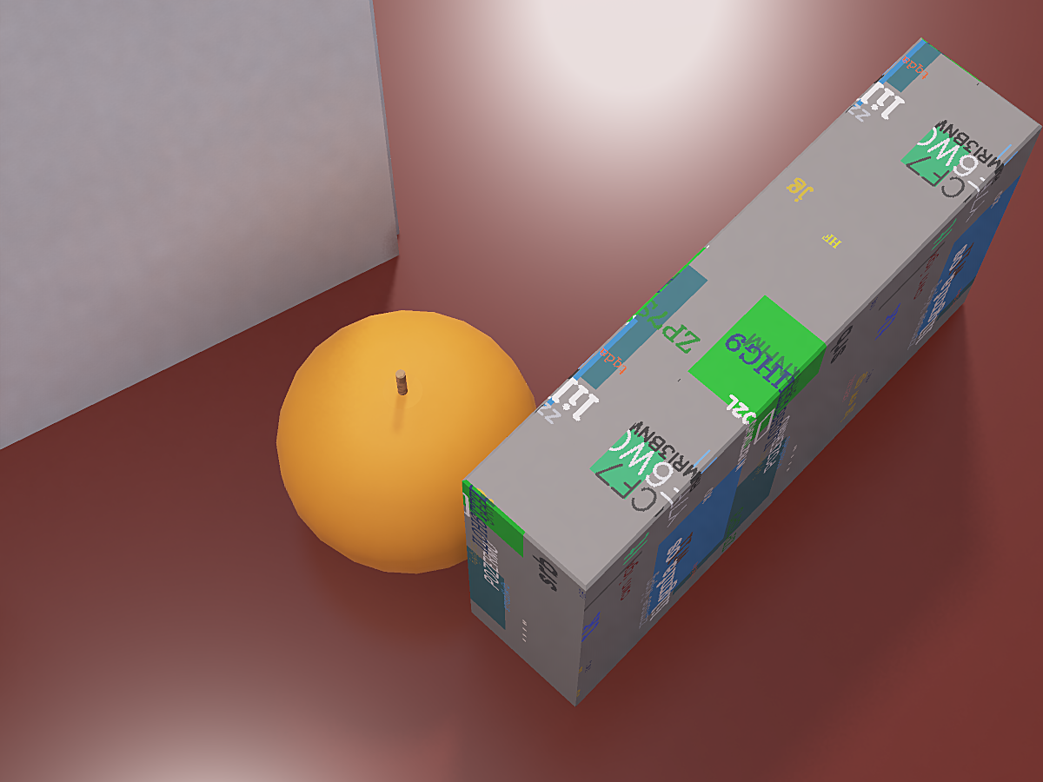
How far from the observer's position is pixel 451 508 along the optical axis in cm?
50.1

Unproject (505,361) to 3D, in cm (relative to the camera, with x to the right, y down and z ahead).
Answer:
(-0.4, -0.8, 52.0)

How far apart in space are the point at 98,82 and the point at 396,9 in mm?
196

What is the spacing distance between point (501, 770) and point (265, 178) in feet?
0.555

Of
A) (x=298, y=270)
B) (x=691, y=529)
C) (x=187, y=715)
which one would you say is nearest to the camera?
(x=691, y=529)

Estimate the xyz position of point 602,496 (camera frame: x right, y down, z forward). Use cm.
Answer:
(1.9, 2.4, 45.3)

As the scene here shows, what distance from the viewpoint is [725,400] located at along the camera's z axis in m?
0.463

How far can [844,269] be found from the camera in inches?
18.80

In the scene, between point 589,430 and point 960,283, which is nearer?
point 589,430

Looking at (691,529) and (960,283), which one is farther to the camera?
(960,283)

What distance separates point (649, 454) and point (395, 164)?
0.599ft

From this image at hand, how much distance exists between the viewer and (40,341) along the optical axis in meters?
0.527

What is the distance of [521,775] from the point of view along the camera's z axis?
52.5 cm

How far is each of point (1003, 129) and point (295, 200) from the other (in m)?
0.187

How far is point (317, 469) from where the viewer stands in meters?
0.503

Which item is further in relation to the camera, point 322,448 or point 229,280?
point 229,280

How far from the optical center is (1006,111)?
0.496 m

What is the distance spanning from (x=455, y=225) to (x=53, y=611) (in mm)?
164

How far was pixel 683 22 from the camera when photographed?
62.6 cm

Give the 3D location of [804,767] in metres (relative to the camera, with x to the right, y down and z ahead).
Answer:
(0.076, 0.101, 0.526)

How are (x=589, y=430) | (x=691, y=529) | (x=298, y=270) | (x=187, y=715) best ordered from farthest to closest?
(x=298, y=270)
(x=187, y=715)
(x=691, y=529)
(x=589, y=430)

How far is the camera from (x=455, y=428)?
1.637ft

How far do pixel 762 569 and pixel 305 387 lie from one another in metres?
0.139
